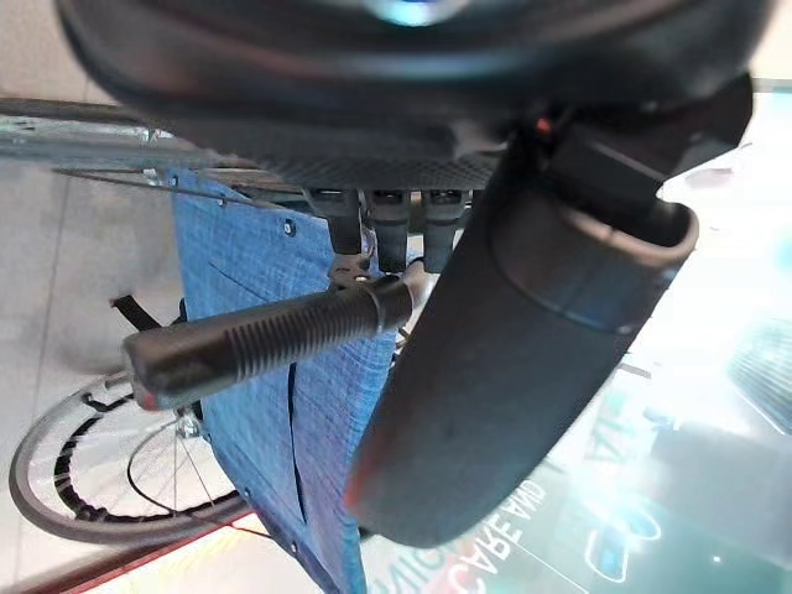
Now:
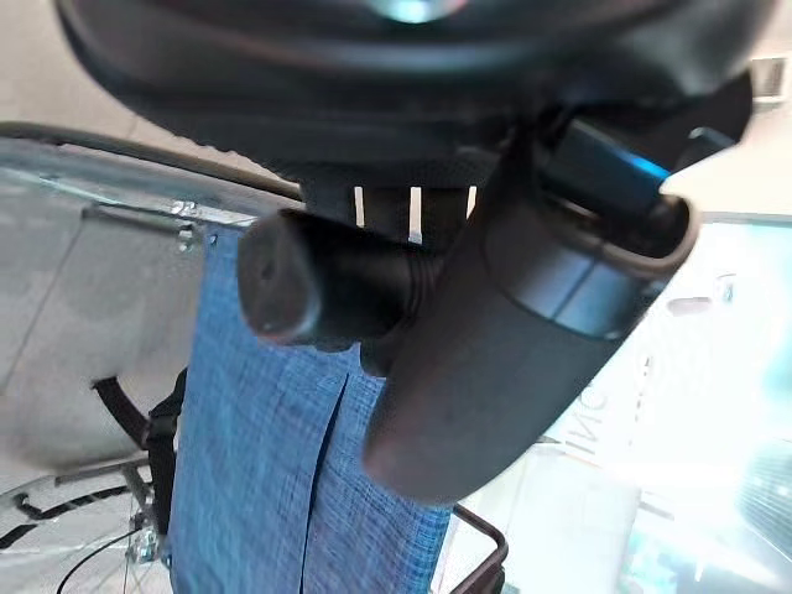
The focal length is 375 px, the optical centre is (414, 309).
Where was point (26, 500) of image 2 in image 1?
[91, 398]
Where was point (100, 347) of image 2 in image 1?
[118, 271]
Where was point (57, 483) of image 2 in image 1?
[107, 385]
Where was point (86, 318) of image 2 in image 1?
[99, 247]
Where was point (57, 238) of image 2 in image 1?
[54, 175]
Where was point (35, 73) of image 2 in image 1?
out of view
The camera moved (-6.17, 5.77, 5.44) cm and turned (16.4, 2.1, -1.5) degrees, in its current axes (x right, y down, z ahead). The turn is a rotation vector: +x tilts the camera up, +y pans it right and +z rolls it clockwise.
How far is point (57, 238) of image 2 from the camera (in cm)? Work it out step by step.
In image 1: (54, 175)
Lens distortion: small
Corrected for the turn = (54, 175) rotated by (-16.4, -2.1, 1.5) degrees = (52, 276)
Parallax in y = 276 - 238 = 38 px
Pixels from centre = 276 - 309 = -33 px
Depth = (focal length * move down - pixels from centre * move ahead) / parallax = (375 * 5.77 - (-33) * 5.44) / 38 = (2163.75 - (-179.52)) / 38 = 2343.27 / 38 = 61.7 cm
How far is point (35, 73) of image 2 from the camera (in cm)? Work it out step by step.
In image 1: out of view, so can't triangulate
Depth ~ 55.9 cm
